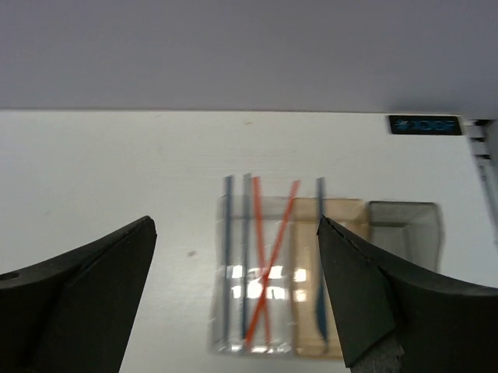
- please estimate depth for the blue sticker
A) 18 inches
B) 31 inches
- A
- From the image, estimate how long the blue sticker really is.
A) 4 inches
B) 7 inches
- A
